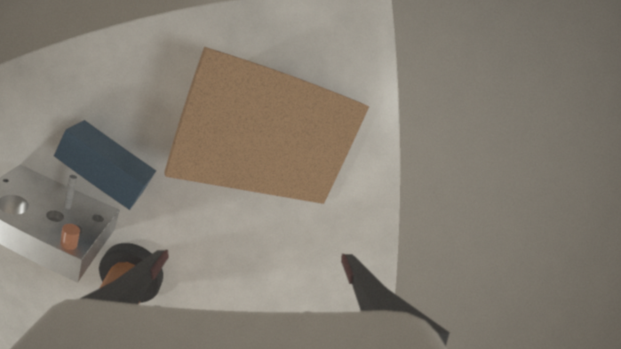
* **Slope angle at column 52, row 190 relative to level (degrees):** 90
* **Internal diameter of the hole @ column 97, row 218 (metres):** 0.016
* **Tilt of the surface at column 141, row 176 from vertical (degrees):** 0
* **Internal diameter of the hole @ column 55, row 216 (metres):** 0.022
